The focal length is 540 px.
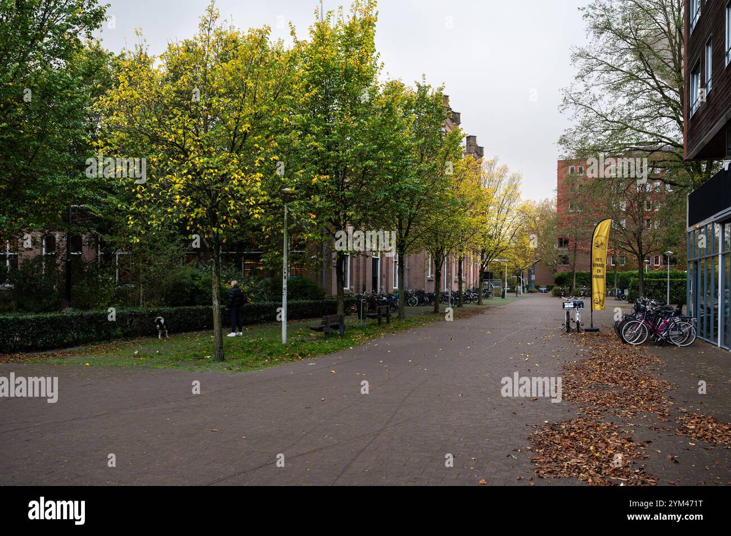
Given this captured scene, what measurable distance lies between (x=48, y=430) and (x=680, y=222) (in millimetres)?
25361

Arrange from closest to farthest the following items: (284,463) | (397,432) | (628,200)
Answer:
(284,463) → (397,432) → (628,200)

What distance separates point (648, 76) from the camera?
947 inches

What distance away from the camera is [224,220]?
13000mm

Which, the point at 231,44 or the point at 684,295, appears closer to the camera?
the point at 231,44

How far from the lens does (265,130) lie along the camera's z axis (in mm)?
13438

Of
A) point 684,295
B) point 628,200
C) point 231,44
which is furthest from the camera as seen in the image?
point 684,295

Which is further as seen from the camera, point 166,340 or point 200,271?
point 200,271

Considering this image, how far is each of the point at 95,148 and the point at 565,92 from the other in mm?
19599

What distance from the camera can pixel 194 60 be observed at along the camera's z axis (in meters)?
12.0

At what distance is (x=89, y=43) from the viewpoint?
25.2 metres

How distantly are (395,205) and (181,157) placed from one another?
8709 mm

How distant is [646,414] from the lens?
7418mm

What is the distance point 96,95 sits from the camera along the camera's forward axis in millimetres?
23328

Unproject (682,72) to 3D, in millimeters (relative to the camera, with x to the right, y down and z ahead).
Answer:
(13708, -8478, 23375)

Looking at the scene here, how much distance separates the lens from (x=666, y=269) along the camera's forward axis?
193 feet

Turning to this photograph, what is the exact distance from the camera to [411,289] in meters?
40.0

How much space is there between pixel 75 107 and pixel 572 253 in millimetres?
54185

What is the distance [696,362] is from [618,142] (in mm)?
13606

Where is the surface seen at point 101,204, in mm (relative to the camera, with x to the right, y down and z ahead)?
(-11498, -2780, 23531)

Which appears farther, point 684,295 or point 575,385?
point 684,295

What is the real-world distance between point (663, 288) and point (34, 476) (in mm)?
44990

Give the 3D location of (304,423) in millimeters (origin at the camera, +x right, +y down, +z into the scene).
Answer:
(-786, 2003, 6961)
